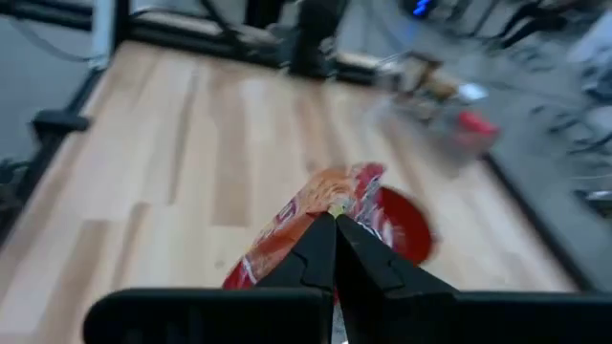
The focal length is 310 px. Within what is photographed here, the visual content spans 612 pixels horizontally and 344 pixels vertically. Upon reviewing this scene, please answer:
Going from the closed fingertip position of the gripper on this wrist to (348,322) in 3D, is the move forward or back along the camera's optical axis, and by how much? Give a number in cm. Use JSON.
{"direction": "back", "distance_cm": 2.7}

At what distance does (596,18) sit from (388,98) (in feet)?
16.485

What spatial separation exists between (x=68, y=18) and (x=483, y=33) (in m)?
5.666

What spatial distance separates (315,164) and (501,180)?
1.291ft

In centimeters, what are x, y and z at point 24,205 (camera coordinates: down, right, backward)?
(3.3, -29.2, -31.9)

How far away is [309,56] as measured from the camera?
2.178ft

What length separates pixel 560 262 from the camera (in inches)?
19.48

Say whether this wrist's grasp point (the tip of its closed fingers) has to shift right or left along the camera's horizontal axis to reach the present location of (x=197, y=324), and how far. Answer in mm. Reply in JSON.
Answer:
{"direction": "left", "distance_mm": 23}

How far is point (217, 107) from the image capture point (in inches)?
20.62

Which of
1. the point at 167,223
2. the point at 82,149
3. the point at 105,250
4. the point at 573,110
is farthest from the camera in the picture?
the point at 573,110

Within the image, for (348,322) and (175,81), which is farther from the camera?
(175,81)

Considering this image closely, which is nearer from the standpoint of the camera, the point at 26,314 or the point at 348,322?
the point at 348,322

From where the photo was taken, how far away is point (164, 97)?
0.502 meters

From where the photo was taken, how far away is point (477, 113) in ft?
1.989

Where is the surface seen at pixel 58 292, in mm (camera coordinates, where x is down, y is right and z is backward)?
(106, -221, -275)

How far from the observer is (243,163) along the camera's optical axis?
45.1 centimetres

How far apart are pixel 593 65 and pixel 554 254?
366.3cm

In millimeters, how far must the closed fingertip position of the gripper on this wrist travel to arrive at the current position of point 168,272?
268

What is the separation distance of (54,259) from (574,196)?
3.128 m

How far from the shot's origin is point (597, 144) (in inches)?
116.64

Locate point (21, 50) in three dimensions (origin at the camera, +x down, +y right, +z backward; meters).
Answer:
(-0.199, -0.459, -0.498)

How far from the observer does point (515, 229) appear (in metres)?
0.525

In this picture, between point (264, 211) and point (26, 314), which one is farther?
point (264, 211)

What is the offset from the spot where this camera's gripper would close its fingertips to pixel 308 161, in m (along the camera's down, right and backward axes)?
(-0.037, -0.008, -0.386)

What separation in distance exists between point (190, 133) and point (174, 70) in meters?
0.177

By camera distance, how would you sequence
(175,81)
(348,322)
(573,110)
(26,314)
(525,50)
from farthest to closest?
(525,50) → (573,110) → (175,81) → (26,314) → (348,322)

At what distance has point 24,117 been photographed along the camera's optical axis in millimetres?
407
